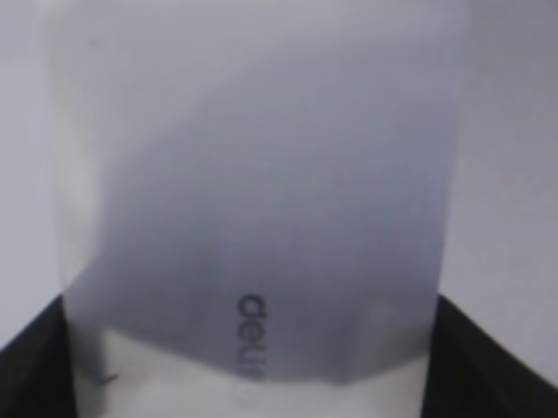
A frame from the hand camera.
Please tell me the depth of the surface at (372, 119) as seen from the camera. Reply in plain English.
3.6 in.
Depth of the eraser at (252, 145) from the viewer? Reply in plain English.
3.6 in.
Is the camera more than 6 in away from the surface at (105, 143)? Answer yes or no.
no
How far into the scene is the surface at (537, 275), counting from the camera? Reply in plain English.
Estimated at 12.2 in.
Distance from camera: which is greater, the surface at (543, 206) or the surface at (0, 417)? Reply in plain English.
The surface at (543, 206) is farther.
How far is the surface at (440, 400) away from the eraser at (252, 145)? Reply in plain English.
It's about 2.0 in.
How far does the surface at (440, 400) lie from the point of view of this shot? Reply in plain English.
Maybe 3.9 in.
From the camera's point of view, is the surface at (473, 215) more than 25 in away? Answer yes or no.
no
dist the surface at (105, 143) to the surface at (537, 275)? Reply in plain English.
Around 10.5 in, point to point.
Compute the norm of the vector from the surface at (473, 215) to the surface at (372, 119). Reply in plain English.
The distance is about 8.8 in.
